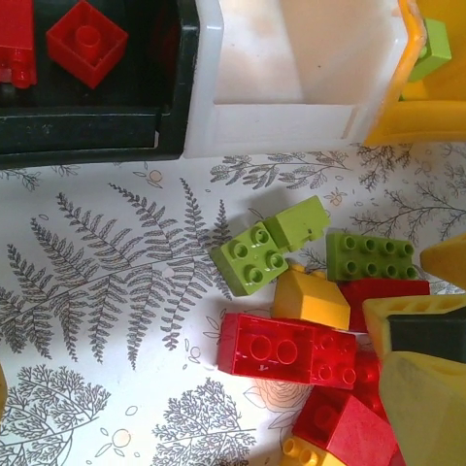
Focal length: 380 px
The light green plastic brick at (301, 223): how wide? [millimetres] A rough figure will do. Format: JSON
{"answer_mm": 21}
Give an estimate of the overall length of the light green plastic brick at (301, 223). [millimetres] A rough figure will do. Format: JSON
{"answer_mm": 35}
Compare the depth of the light green plastic brick at (301, 223) and the white bin at (292, 75). Which is farther? Format: JSON
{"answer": "white bin"}
